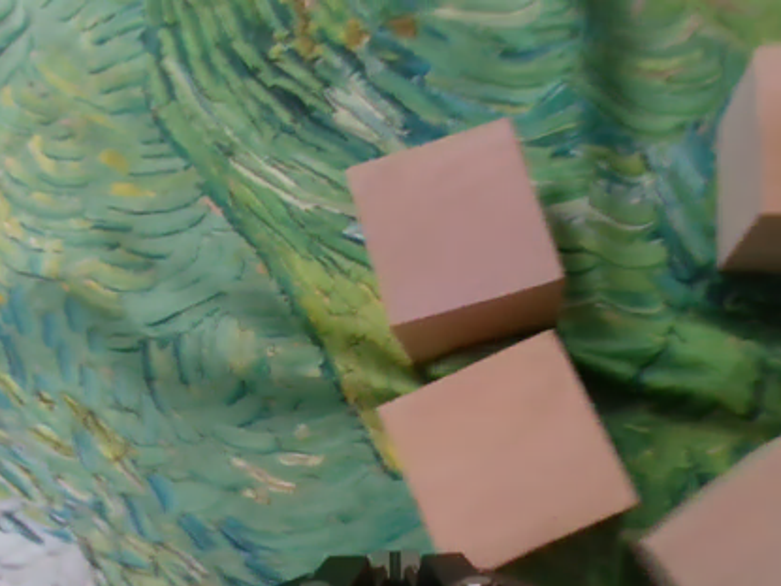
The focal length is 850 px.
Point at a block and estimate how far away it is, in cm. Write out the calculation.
Location: (510, 464)
Edge pixels: (415, 496), (596, 415)
Apparent size = sqrt((596 - 415)^2 + (496 - 415)^2) = 198 px
Physical size ≈ 6.0 cm
Depth = focal length * physical size / apparent size = 850 * 6.0 / 198 = 25.8 cm
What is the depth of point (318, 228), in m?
0.346
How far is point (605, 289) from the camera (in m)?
0.325
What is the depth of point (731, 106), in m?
0.308
